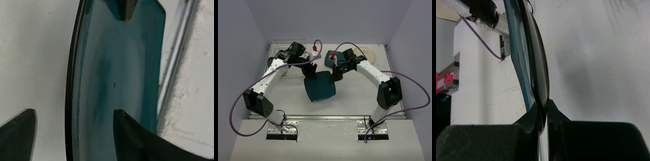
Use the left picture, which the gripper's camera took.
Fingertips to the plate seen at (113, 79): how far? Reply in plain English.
roughly 1.9 inches
